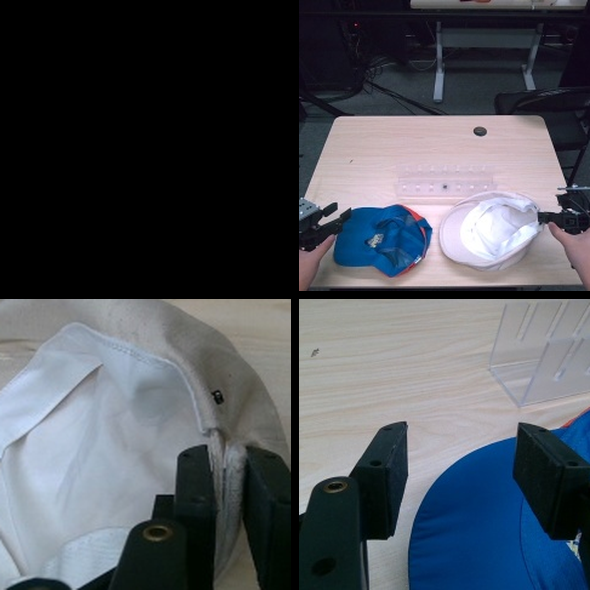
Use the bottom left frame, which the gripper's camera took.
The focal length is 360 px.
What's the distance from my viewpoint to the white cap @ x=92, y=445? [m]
0.225 m or so.
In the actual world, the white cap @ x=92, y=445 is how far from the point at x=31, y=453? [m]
Looks like 0.045 m.
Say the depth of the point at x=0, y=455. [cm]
Roughly 25.0 cm from the viewpoint.
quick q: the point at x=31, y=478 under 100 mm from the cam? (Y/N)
N
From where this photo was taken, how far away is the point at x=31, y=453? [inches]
I'd say 9.6 in.
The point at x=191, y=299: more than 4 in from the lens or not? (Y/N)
Y
